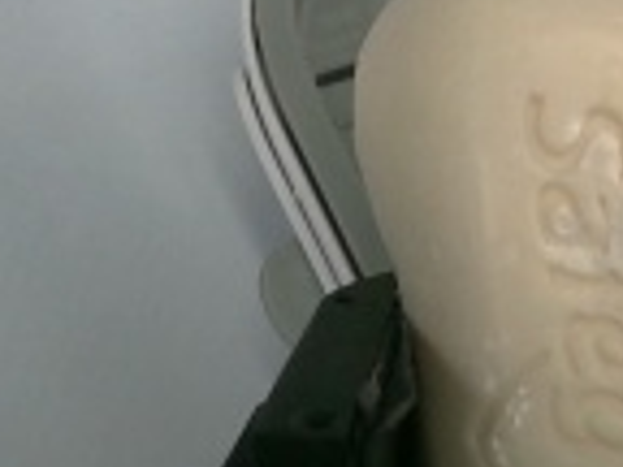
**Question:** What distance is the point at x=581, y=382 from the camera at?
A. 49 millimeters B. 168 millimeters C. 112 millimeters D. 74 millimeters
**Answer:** D

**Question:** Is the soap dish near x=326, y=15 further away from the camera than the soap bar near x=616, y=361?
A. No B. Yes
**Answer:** B

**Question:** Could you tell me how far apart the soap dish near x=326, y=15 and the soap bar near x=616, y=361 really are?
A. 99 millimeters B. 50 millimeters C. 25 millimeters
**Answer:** A

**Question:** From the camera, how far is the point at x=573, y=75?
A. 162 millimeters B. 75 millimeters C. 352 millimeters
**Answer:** B

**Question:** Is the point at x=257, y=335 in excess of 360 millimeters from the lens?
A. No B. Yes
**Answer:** A

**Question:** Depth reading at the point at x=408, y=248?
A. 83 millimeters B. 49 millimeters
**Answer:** A

